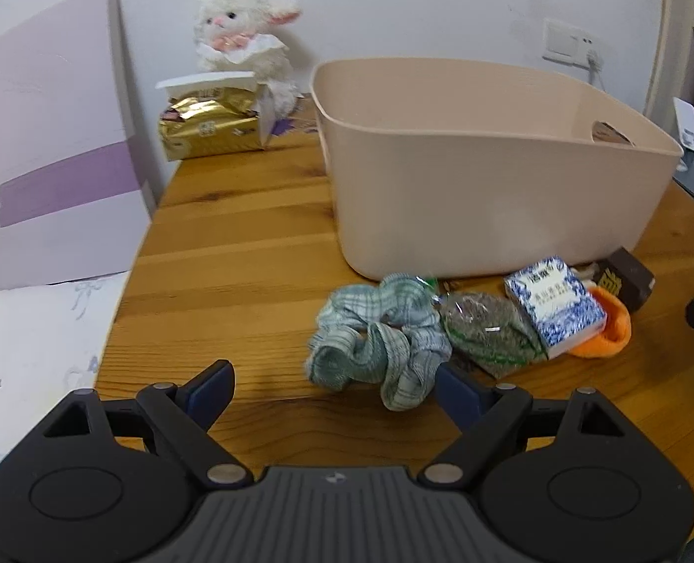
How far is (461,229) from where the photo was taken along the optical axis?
0.22 metres

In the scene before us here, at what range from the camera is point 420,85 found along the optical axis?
0.33 meters

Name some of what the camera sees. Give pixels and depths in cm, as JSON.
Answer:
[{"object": "wooden desk", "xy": [245, 262], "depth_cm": 28.5}]

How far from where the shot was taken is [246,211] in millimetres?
335

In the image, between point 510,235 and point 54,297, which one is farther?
point 54,297

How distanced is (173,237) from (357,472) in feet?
1.01

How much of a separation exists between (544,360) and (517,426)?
15.8cm

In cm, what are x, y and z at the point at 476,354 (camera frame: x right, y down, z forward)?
(7.2, 4.1, 19.5)

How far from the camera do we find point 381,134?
6.71 inches

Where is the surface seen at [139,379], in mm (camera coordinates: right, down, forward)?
(-135, 65, 209)

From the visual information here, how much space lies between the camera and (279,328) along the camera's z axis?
23.8cm

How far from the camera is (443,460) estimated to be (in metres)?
0.07

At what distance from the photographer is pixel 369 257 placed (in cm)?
23.9

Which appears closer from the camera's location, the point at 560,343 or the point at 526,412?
the point at 526,412

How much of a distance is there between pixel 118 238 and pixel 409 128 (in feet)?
1.81

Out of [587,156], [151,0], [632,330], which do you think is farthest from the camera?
[151,0]

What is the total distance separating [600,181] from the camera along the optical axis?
19.4 cm

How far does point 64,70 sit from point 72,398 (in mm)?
633
